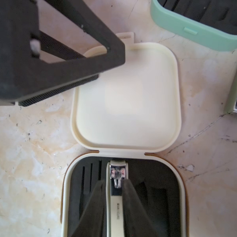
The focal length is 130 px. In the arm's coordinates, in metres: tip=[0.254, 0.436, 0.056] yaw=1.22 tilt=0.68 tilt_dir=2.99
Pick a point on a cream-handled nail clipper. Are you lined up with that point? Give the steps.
Cream-handled nail clipper: at (116, 205)
Going straight down, the gripper lands at: (115, 184)
Offset right in the picture ≈ 0.001 m
Offset up in the picture ≈ -0.015 m
Picture right, in the arm's axes = (cos(yaw), sin(yaw)) = (cos(1.22), sin(1.22)) = (0.344, 0.939)
Picture up, in the arm's axes = (-sin(yaw), cos(yaw)) = (-0.939, 0.344)
Move = offset right * picture right + offset up * picture up = 0.001 * (0.344, 0.939) + (-0.015) * (-0.939, 0.344) = (0.014, -0.004) m
Target = tip + move = (0.254, 0.436) + (0.014, -0.004) = (0.268, 0.432) m
Distance to move = sqrt(0.014^2 + (-0.004)^2) = 0.015 m
Lined up (within 0.02 m)? 0.015 < 0.02, so yes
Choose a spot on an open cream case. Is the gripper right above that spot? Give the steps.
Open cream case: at (64, 194)
Going straight down, the gripper lands at: (115, 184)
Offset right in the picture ≈ -0.049 m
Offset up in the picture ≈ -0.012 m
Picture right, in the arm's axes = (cos(yaw), sin(yaw)) = (cos(1.22), sin(1.22)) = (0.344, 0.939)
Picture up, in the arm's axes = (-sin(yaw), cos(yaw)) = (-0.939, 0.344)
Move = offset right * picture right + offset up * picture up = -0.049 * (0.344, 0.939) + (-0.012) * (-0.939, 0.344) = (-0.006, -0.050) m
Target = tip + move = (0.254, 0.436) + (-0.006, -0.050) = (0.248, 0.386) m
Distance to move = sqrt((-0.006)^2 + (-0.050)^2) = 0.050 m
Lined up (within 0.02 m)? 0.050 >= 0.02, so no
